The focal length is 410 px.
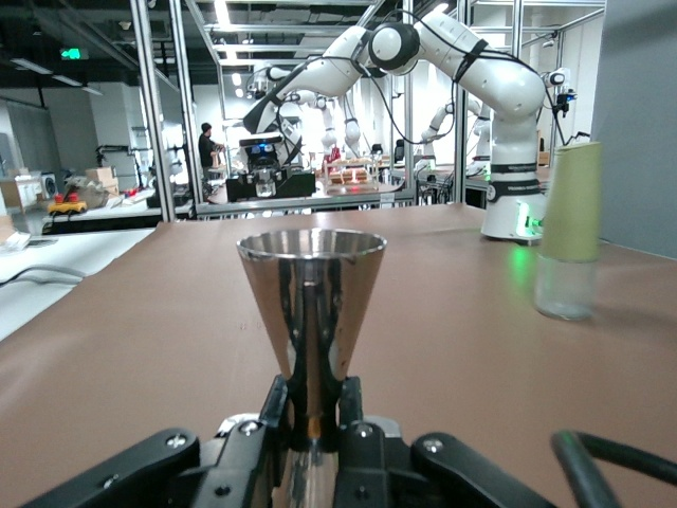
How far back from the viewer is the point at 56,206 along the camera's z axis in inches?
79.16

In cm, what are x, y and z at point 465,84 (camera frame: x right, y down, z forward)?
(30.0, -42.1, 98.6)

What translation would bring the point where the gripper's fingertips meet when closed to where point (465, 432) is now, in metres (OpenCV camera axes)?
(0.118, 0.088, 0.188)

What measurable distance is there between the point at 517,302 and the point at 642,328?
16.1cm

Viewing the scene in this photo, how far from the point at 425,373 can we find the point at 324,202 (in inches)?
72.71

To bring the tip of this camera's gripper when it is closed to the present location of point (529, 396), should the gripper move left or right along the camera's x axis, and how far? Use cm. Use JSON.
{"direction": "right", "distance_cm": 19.4}

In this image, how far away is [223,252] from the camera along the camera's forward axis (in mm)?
1047

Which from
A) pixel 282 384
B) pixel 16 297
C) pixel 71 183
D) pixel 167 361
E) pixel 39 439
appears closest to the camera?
pixel 282 384

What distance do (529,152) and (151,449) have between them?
1052mm

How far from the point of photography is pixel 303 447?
136mm

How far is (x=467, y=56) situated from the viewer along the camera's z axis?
0.951 meters

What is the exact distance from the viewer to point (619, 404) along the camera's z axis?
378 mm

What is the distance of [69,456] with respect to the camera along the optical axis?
34.5cm

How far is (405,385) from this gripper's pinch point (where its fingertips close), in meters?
0.283

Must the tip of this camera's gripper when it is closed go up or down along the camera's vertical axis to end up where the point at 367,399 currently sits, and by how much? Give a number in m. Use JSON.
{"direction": "down", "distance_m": 0.078}

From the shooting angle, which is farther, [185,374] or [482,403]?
[185,374]

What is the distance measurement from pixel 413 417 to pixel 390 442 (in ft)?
0.897

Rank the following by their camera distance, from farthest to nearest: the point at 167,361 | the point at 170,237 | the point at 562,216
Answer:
the point at 170,237, the point at 562,216, the point at 167,361

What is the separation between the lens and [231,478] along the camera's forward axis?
96mm

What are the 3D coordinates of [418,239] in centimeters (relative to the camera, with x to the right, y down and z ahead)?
(20.4, -5.0, 109.4)

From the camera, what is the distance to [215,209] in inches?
83.04

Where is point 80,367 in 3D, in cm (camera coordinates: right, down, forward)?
(-31.8, 13.3, 49.5)

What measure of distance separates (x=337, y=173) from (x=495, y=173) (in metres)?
1.553

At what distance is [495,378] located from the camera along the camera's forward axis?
1.421 ft

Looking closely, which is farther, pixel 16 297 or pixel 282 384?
pixel 16 297

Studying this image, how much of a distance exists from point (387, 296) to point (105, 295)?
0.522 metres

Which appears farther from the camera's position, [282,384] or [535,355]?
[535,355]
